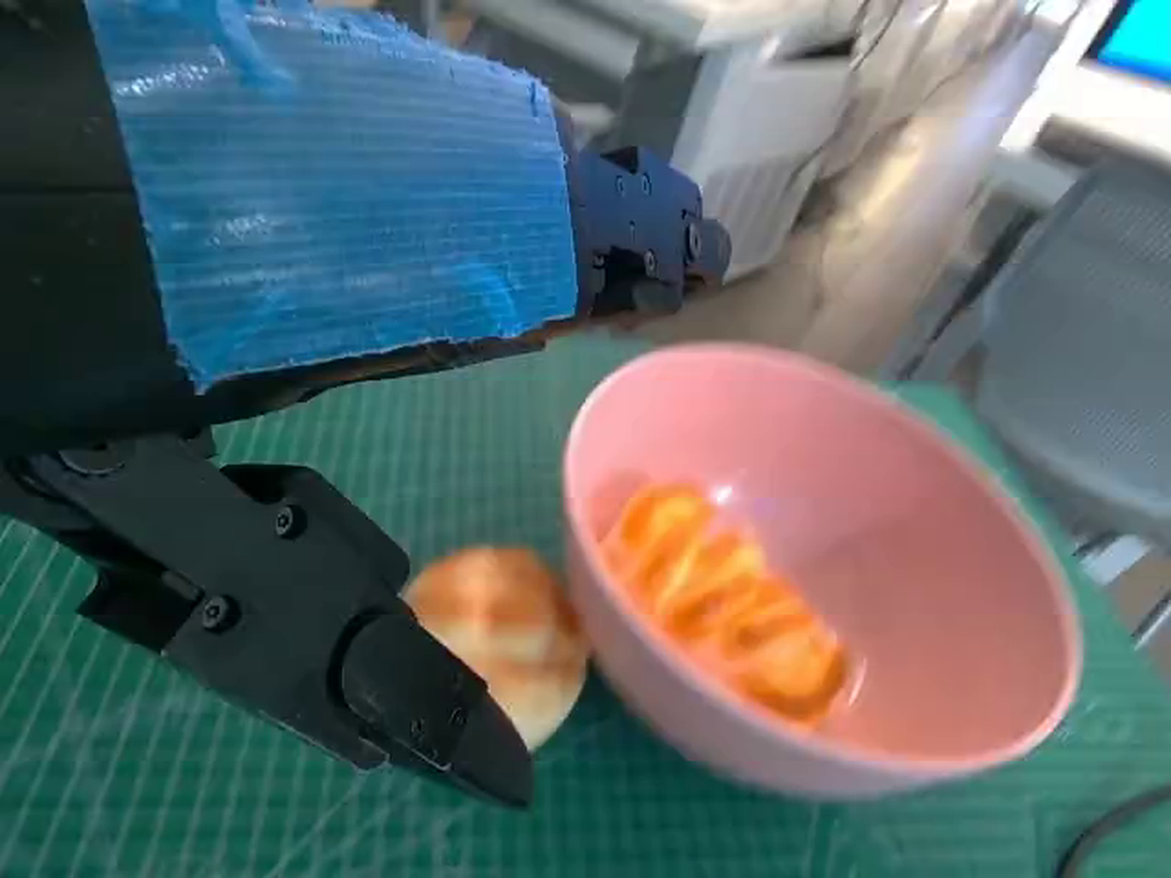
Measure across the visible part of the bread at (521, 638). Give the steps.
Real size ≈ 7.1 cm
Edge pixels: (452, 557), (574, 700)
Size in pixels = √((574 - 452)² + (700 - 557)²) = 188 px
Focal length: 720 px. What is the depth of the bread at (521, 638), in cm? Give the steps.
Distance from the camera = focal length × real size / size in pixels = 720 × 7.1 / 188 = 27.2 cm
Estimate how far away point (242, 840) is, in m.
0.23
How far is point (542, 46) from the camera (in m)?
1.30
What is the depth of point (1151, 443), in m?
0.99
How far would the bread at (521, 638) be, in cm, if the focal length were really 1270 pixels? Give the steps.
Distance from the camera = focal length × real size / size in pixels = 1270 × 7.1 / 188 = 48.0 cm
